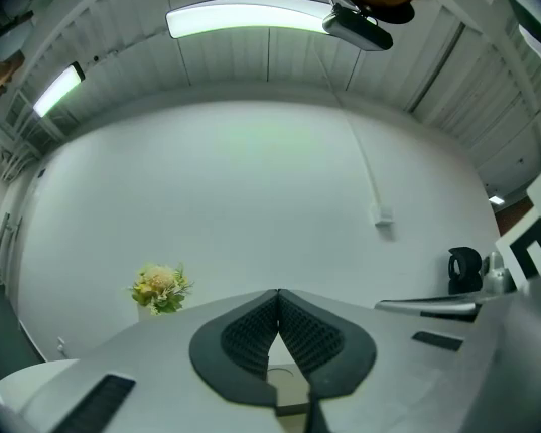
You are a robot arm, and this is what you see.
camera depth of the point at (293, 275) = 51.1 centimeters
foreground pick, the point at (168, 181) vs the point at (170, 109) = the point at (168, 181)
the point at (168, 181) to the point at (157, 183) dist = 6.8 centimeters
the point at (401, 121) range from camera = 92.4 centimeters
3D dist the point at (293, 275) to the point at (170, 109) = 143.2 centimeters
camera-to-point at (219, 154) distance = 72.2 centimeters
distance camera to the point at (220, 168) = 68.7 centimeters
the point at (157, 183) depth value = 66.3 centimeters
